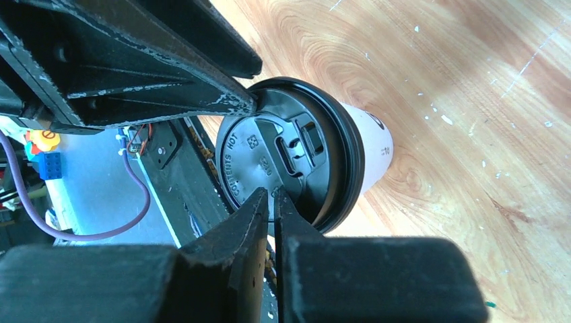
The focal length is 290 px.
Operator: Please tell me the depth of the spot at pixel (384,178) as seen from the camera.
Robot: Around 9.3 inches.
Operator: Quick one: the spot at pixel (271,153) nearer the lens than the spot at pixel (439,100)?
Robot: yes
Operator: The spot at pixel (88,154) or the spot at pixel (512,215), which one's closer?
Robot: The spot at pixel (512,215) is in front.
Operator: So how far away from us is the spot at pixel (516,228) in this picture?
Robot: Depth: 7.4 inches.
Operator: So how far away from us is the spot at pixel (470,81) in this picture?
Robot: Depth: 7.6 inches.
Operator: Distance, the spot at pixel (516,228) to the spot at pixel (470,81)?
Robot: Just about 4.0 inches.
